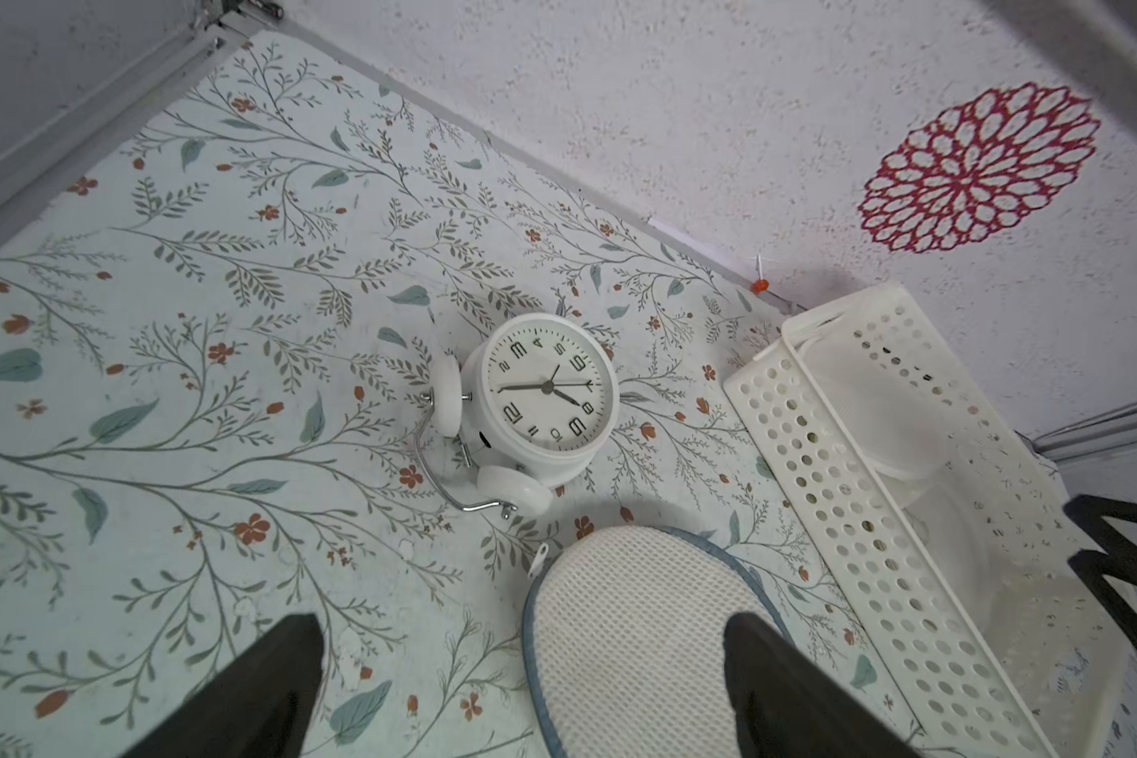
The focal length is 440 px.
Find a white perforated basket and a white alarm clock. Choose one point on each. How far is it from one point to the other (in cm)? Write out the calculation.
White perforated basket: pixel (1010, 687), depth ≈ 29.7 cm
White alarm clock: pixel (530, 401), depth ≈ 28.7 cm
Difference in the image plane ≈ 37.3 cm
Depth difference = 29.7 − 28.7 = 1.0 cm
Straight-line distance = √(difference in the image plane² + depth difference²) = √(37.3² + 1.0²) = 37.3 cm
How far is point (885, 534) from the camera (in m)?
0.350
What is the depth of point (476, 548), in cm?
27.7
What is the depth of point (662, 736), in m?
0.249
